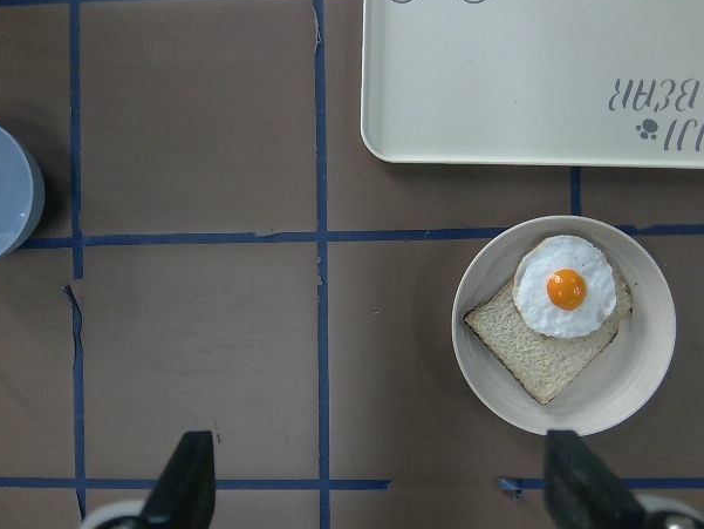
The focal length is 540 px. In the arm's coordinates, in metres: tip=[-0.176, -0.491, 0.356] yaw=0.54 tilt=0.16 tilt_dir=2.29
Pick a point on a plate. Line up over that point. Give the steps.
Plate: at (624, 375)
Spot straight below the gripper: (360, 326)
Offset right in the picture ≈ 0.243 m
Offset up in the picture ≈ -0.049 m
Picture right, in the arm's axes = (cos(yaw), sin(yaw)) = (cos(0.54), sin(0.54)) = (0.858, 0.514)
Picture up, in the arm's axes = (-sin(yaw), cos(yaw)) = (-0.514, 0.858)
Move = offset right × picture right + offset up × picture up = 0.243 × (0.858, 0.514) + (-0.049) × (-0.514, 0.858) = (0.234, 0.083) m
New position = tip + move = (-0.176, -0.491) + (0.234, 0.083) = (0.058, -0.408) m
Distance to move = √(0.234² + 0.083²) = 0.248 m
Lined up before the move (within 0.02 m)? 0.248 ≥ 0.02, so no
